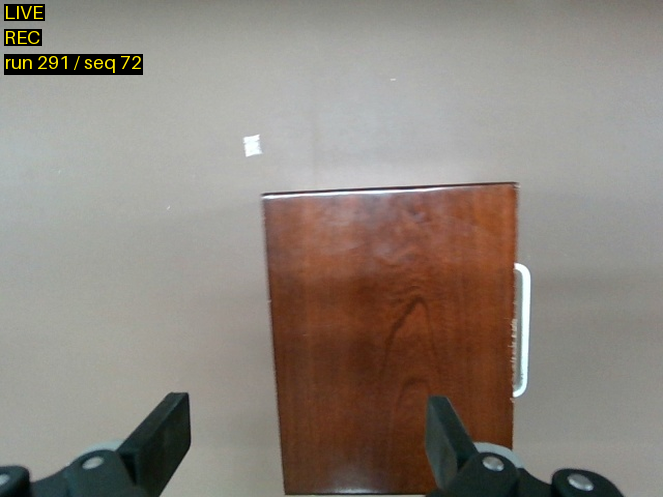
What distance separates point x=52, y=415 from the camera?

about 68.7 cm

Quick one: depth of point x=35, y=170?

about 62.5 cm

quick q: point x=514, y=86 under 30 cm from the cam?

no

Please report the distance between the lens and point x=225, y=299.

about 64.1 cm

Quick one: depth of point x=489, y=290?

about 40.8 cm

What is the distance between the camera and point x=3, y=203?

about 63.6 cm

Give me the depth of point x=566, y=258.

about 60.5 cm

